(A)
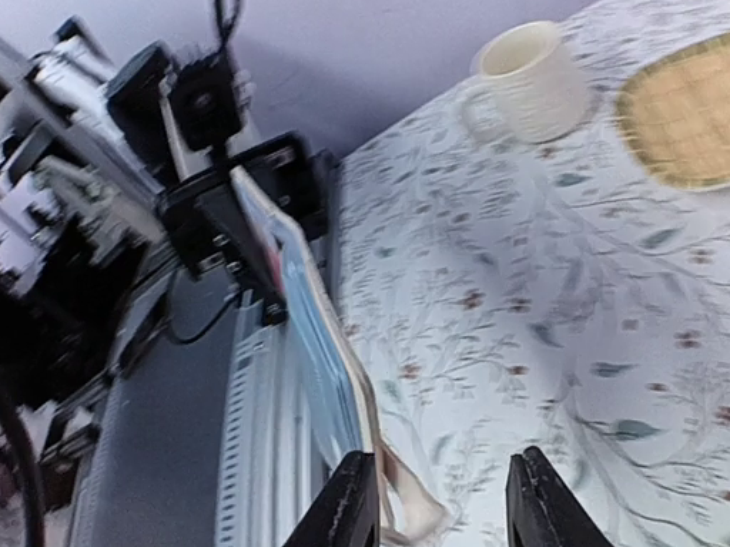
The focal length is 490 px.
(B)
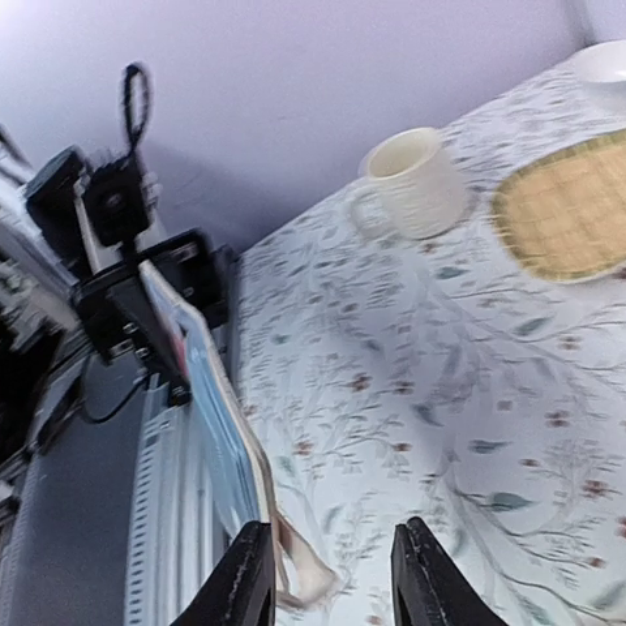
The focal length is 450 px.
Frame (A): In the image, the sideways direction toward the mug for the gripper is right.
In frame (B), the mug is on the right.
